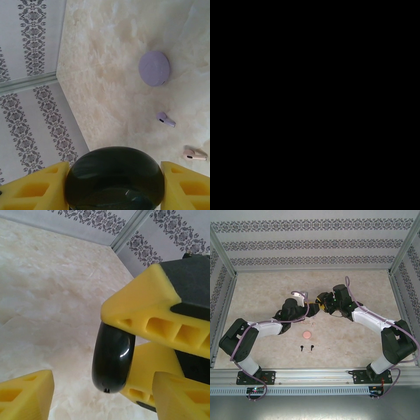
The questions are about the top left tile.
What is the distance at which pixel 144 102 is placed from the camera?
0.969 feet

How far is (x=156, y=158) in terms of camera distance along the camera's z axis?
1.035 ft

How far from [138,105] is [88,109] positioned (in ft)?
0.82

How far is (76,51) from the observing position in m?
0.49

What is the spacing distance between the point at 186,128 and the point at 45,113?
2.080 feet

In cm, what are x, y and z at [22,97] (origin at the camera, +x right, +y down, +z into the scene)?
(-35.0, -3.0, 74.3)

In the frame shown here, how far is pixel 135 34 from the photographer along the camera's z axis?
263 millimetres

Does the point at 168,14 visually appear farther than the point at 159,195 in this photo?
Yes

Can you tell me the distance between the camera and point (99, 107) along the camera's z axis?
1.539 ft

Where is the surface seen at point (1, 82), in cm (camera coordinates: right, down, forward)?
(-41.3, -9.0, 70.8)

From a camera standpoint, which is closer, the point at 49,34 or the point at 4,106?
the point at 49,34

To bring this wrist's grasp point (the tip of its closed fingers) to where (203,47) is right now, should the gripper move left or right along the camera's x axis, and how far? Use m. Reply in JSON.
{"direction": "right", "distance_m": 0.101}

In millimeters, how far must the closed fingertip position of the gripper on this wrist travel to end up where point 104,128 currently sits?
386

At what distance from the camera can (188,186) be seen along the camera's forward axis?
69 millimetres

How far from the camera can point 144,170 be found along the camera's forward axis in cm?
7.3

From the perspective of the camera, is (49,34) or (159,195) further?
(49,34)

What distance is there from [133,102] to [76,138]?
0.49 metres

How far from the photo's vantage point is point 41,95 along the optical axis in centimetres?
77.4

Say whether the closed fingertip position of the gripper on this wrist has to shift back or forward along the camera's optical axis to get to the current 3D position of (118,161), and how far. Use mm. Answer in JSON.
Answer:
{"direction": "back", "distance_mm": 18}

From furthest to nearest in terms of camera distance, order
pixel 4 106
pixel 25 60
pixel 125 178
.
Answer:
pixel 4 106
pixel 25 60
pixel 125 178

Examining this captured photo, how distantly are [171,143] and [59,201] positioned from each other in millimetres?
235

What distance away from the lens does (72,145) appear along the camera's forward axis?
735 millimetres

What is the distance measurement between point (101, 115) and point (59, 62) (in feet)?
0.99

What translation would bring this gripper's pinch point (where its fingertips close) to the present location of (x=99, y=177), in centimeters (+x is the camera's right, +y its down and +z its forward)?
(-0.8, -0.6, -2.1)

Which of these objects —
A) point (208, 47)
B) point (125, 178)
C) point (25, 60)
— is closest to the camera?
point (125, 178)

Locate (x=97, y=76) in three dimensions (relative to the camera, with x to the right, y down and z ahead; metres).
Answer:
(-0.017, -0.069, 0.416)

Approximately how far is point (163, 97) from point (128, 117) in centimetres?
11.3
